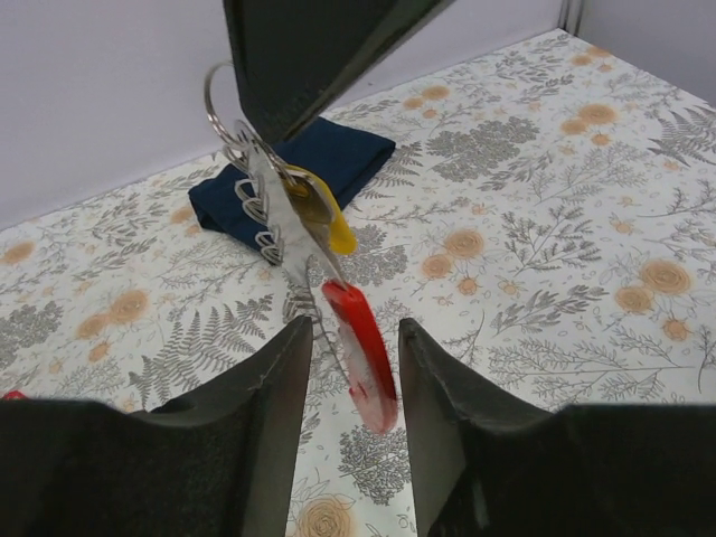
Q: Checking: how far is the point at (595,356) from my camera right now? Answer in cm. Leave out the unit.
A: 35.5
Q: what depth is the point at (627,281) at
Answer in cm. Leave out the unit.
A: 39.4
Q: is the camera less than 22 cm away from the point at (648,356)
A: No.
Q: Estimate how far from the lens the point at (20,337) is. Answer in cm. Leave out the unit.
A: 46.6
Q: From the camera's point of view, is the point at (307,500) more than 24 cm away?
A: Yes.
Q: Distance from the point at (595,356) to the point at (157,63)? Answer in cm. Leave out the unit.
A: 59.8
